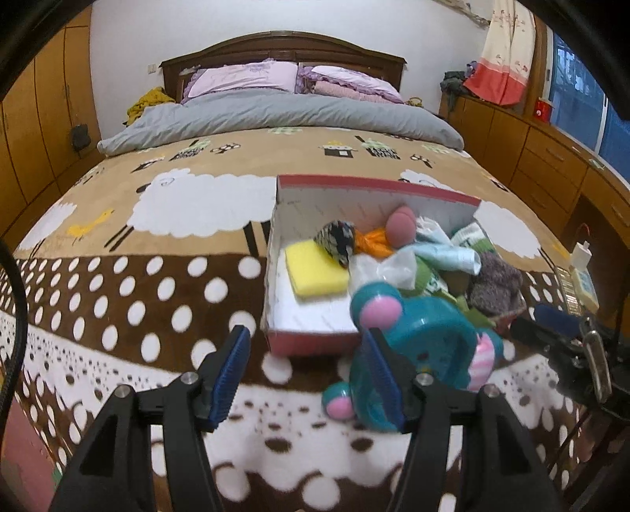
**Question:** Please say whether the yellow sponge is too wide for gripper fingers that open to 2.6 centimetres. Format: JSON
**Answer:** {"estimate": true}

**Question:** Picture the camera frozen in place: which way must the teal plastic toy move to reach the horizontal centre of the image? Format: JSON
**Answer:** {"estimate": "left"}

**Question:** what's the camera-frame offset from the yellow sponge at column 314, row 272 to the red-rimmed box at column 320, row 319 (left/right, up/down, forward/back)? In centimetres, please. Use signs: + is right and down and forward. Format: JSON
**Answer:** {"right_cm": 0.6, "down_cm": 4.5, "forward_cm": -1.1}

